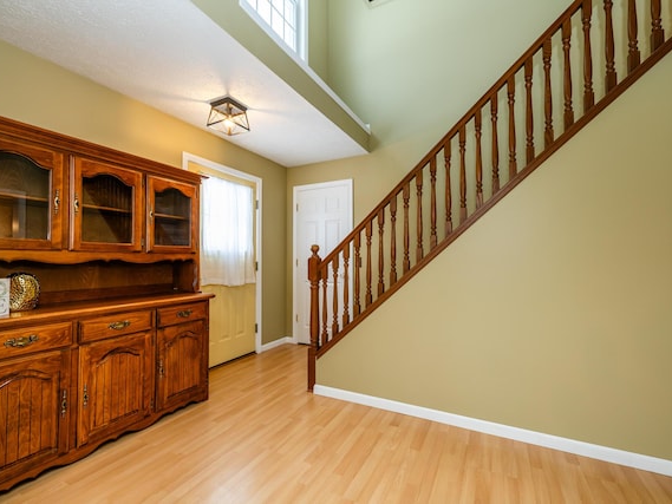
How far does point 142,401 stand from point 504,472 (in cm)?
239

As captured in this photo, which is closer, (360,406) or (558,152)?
(558,152)

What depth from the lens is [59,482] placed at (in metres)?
1.71

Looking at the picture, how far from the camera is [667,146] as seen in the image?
1749mm

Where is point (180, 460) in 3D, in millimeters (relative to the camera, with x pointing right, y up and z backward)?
(-951, -1281, -1884)

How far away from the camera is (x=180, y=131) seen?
9.78 ft

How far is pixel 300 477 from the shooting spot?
1.74 metres

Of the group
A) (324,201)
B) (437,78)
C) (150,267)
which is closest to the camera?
(150,267)

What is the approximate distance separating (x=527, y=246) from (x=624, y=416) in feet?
3.77

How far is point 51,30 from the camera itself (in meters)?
1.81

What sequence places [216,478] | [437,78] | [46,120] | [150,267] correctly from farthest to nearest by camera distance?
[437,78], [150,267], [46,120], [216,478]

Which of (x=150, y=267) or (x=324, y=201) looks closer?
(x=150, y=267)

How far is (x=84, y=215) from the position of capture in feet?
6.75

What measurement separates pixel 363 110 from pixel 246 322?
3.04m

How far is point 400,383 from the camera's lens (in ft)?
8.02

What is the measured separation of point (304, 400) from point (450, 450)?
1.23 m

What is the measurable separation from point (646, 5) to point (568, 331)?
290 centimetres

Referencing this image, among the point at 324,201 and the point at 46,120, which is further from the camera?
the point at 324,201

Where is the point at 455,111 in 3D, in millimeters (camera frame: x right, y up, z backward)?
(1337, 1568, -3357)

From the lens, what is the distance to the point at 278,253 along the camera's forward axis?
14.1ft

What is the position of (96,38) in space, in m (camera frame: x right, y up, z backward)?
(-1.44, 1.29, -1.87)

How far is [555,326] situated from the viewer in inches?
77.4

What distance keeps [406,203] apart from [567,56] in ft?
4.73
